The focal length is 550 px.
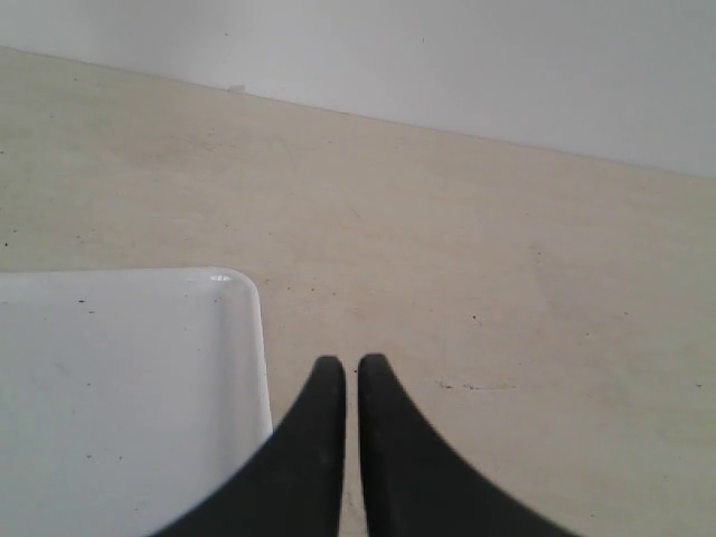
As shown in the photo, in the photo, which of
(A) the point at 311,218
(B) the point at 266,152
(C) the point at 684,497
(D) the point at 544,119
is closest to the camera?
(C) the point at 684,497

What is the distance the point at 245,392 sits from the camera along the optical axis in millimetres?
318

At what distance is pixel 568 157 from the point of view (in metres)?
0.662

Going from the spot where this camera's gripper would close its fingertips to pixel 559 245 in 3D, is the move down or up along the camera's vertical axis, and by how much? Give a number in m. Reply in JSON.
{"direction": "up", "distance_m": 0.034}

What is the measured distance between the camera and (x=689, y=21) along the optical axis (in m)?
0.565

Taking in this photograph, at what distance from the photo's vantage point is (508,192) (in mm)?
567

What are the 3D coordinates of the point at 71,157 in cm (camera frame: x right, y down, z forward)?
(-25.8, -8.0, 50.4)

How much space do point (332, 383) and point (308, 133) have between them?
1.769ft

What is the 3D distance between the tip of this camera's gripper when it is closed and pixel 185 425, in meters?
0.211

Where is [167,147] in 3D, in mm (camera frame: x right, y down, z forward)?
(-186, -97, 545)

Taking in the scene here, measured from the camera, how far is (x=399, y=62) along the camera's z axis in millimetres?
637

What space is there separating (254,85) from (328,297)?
381 mm

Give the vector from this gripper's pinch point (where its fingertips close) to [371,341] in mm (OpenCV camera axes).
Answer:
(9, 30, 248)

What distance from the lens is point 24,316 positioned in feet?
1.130

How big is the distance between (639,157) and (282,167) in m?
0.427

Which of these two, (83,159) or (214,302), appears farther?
(83,159)

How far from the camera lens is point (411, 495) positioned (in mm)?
68

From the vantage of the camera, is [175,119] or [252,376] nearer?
[252,376]

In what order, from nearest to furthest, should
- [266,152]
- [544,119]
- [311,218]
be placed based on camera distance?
[311,218] < [266,152] < [544,119]

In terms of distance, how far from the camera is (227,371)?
0.331 meters

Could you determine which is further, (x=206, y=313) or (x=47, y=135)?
(x=47, y=135)

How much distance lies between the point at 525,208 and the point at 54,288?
1.353 feet

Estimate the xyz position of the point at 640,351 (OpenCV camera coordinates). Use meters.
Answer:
(0.204, 0.076, 0.399)

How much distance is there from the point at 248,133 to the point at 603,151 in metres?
0.418

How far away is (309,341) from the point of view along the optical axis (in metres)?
0.360

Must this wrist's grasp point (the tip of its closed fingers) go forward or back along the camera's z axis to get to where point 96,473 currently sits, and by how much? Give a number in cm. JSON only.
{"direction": "forward", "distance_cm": 15.1}

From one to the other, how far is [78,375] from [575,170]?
54.3 cm
